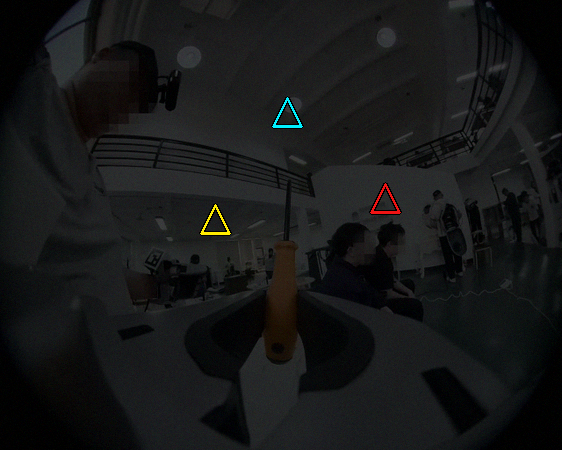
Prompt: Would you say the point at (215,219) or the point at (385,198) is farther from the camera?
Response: The point at (215,219)

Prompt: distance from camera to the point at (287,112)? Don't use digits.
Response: Four hundred twenty-eight centimetres

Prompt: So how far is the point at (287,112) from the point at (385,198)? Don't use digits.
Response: Four hundred sixty-eight centimetres

